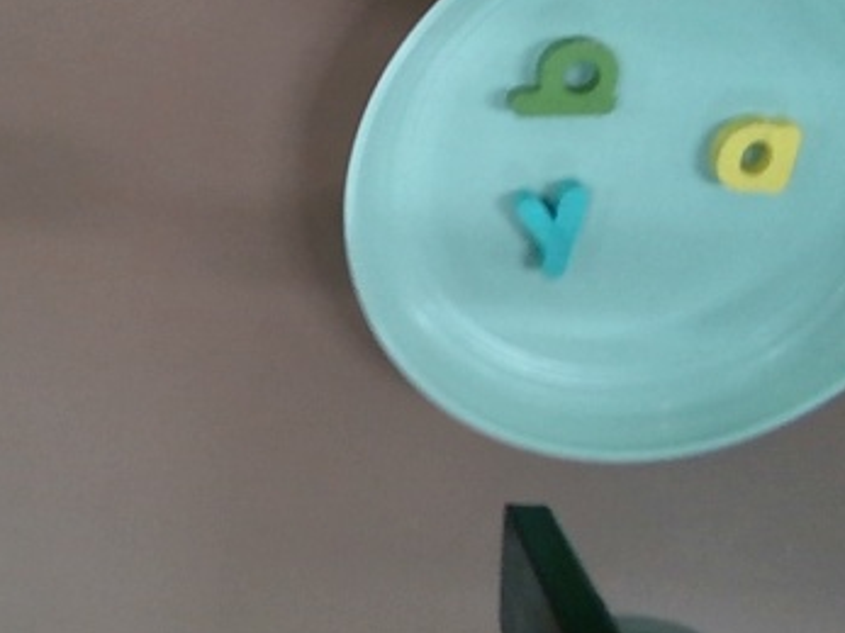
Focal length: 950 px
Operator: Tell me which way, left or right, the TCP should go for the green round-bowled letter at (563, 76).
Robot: right
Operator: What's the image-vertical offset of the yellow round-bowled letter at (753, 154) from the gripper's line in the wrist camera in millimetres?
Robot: up 52
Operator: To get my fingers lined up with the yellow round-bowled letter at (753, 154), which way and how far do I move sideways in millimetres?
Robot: right 161
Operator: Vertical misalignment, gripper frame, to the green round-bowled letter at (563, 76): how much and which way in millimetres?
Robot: up 77
